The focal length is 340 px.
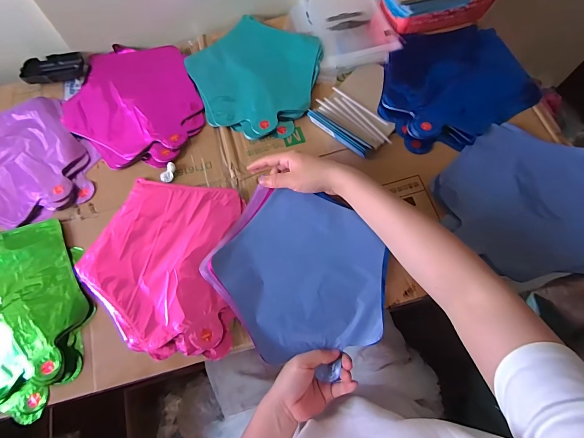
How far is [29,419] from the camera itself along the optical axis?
418 mm

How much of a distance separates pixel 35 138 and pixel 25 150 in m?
0.026

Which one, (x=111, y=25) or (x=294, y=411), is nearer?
(x=294, y=411)

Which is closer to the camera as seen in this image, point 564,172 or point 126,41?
point 564,172

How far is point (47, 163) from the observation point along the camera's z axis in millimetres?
541

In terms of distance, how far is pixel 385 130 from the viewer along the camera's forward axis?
1.813ft

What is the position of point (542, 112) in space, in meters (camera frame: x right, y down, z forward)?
(0.414, -0.176, 0.579)

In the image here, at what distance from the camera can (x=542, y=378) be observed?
27.8cm

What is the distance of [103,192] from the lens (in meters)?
0.532

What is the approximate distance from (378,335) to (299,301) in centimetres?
11.2

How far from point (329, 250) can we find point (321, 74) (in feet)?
1.088

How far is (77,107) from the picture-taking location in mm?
594

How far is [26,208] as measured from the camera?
518 millimetres

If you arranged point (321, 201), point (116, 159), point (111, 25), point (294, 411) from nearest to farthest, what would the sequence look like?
point (294, 411) < point (321, 201) < point (116, 159) < point (111, 25)

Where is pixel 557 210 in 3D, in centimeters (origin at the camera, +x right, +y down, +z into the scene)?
(39.4, -1.3, 52.2)

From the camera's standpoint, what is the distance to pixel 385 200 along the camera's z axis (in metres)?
0.416

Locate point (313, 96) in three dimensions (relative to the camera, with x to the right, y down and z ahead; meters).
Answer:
(0.036, -0.214, 0.595)

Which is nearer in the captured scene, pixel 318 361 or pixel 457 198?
pixel 318 361

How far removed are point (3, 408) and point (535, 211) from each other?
2.586 ft

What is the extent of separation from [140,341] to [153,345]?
21mm

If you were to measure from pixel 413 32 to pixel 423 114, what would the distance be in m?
0.201

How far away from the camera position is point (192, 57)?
0.623 metres

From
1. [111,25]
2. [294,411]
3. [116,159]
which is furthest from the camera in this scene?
[111,25]
